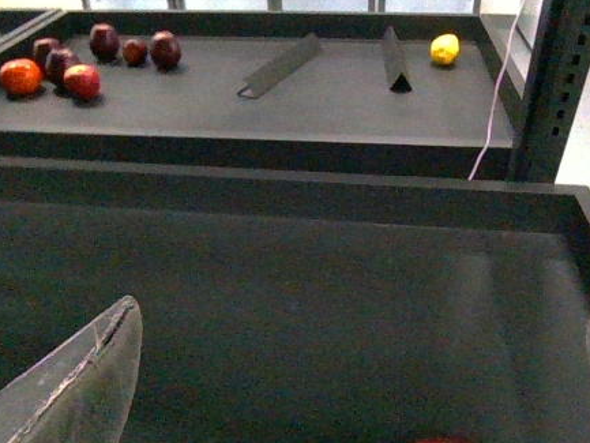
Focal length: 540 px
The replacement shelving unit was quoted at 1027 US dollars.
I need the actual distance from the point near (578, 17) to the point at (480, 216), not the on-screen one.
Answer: 0.292 metres.
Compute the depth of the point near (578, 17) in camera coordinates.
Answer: 0.628 metres.
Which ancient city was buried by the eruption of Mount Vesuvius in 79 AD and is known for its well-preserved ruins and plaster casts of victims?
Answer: The city was Pompeii.
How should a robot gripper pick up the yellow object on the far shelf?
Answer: It should close gently around both sides of the object and lift it straight up, so that it does not roll away.
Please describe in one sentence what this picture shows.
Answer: The picture shows dark shelving or trays, the farther of which holds a cluster of red and dark reddish fruit-like objects, two dark angled strips and a single yellow fruit-like object, with part of a translucent gripper finger at the lower left.
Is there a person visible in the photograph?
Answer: No, there is not.
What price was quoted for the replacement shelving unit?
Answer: 1027 US dollars.
